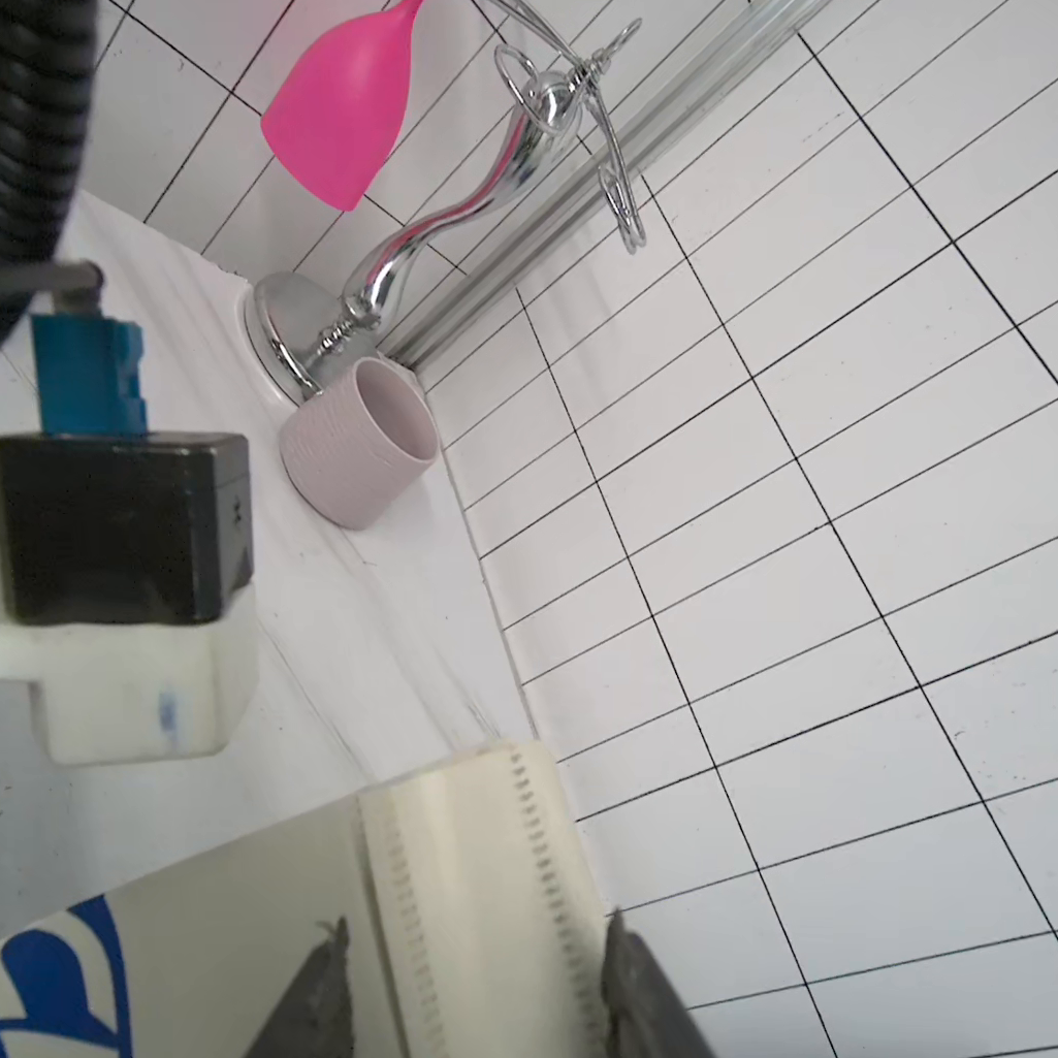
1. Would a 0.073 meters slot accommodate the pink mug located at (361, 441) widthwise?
no
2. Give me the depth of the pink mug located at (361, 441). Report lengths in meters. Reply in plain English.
0.499 meters, roughly.
